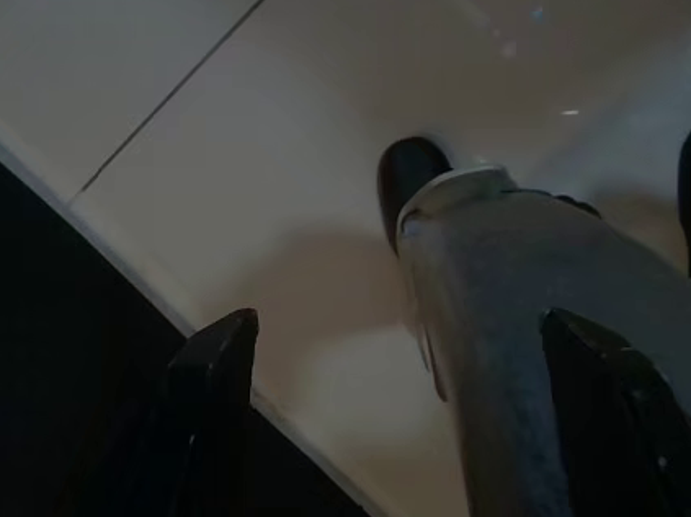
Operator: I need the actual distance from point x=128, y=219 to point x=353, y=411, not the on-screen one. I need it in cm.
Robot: 27.7 centimeters
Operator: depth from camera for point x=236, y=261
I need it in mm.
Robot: 619 millimeters
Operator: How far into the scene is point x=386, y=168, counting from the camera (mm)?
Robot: 594 millimeters
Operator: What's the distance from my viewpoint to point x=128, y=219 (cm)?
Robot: 61.2 centimeters
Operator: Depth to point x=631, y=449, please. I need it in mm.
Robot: 81 millimeters
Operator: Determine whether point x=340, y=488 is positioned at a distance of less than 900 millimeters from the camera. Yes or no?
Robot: Yes
